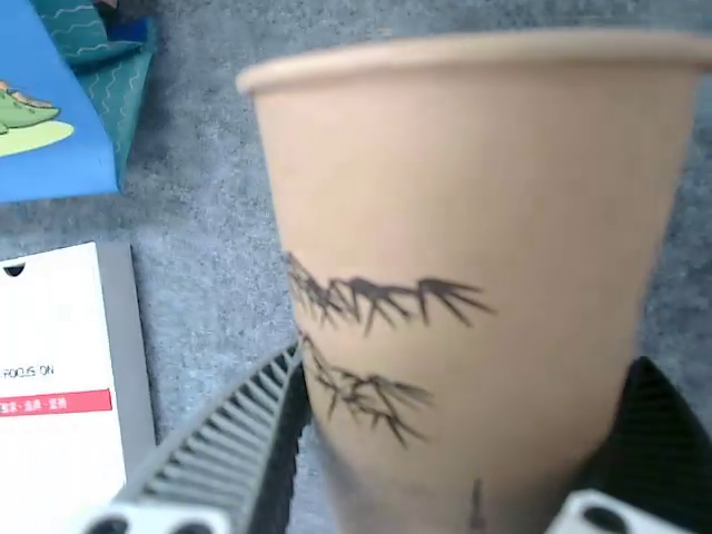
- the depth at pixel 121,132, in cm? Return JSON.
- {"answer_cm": 20.9}
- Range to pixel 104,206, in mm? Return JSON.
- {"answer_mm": 244}
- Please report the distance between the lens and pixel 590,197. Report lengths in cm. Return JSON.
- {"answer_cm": 6.1}
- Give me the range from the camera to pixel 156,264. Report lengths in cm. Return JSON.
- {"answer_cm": 23.4}
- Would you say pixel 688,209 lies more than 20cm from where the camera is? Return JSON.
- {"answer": false}
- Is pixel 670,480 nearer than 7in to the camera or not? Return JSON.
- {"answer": true}
